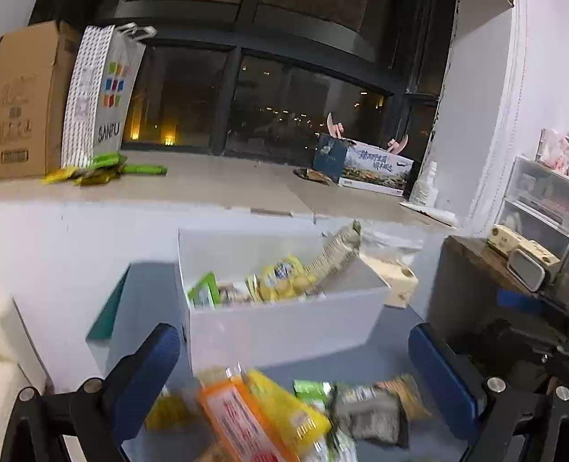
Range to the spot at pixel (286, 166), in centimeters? 101.5
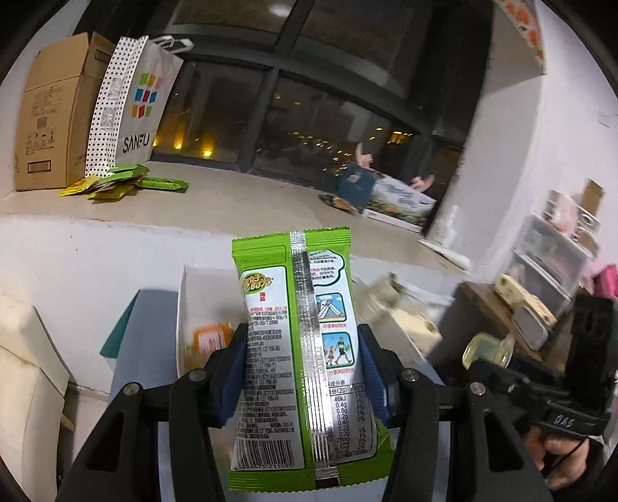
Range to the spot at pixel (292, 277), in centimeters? 11.6
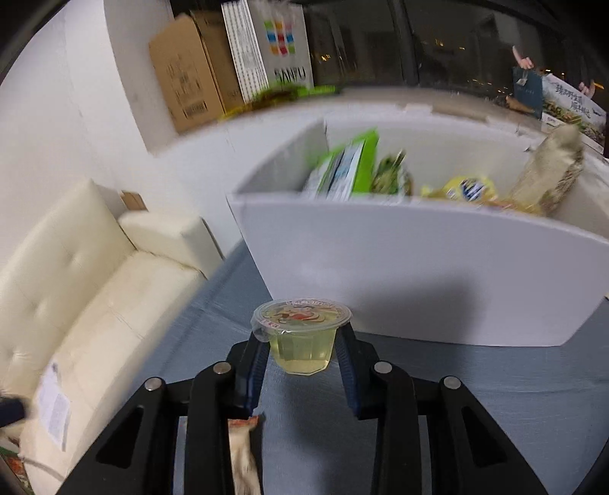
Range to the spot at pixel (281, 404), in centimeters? 14.2
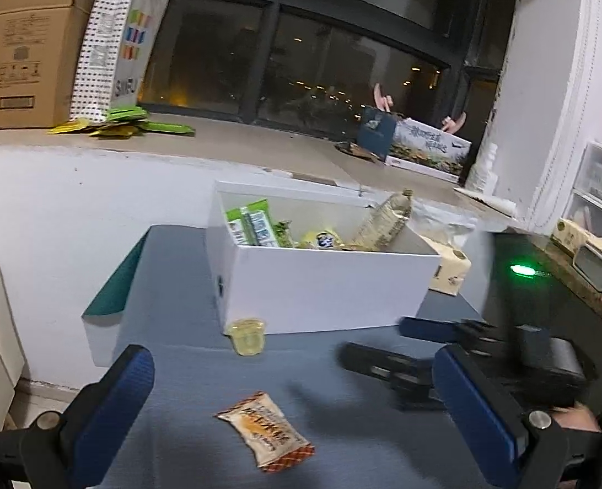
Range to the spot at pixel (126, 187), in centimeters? 52.6
